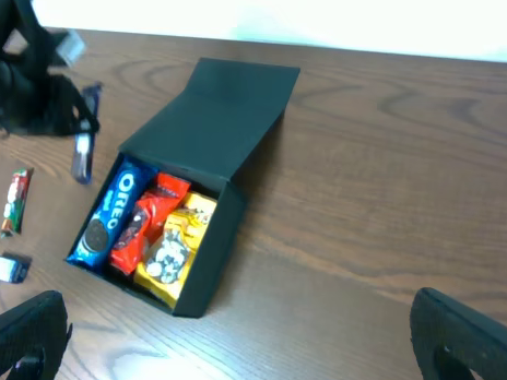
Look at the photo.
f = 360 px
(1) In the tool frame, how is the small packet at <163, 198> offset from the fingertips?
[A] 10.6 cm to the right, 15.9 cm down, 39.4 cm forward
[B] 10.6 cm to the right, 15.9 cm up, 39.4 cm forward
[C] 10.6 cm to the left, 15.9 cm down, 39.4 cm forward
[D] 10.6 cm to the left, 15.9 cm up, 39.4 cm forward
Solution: C
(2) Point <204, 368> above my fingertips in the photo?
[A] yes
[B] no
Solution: B
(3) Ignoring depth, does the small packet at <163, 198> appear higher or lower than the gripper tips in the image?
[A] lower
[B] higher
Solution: B
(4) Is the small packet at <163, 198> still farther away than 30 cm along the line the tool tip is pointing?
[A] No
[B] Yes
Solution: B
